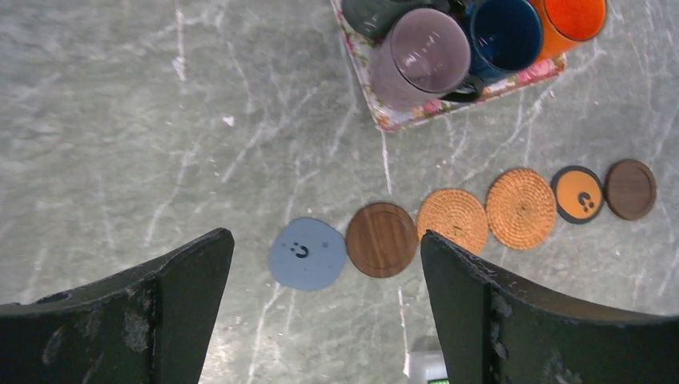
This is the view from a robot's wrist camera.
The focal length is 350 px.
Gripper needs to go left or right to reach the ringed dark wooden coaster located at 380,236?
Going by the photo, right.

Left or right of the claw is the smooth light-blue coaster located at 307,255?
Confirmed: left.

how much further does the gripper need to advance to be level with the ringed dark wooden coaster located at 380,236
Approximately 14.3cm.

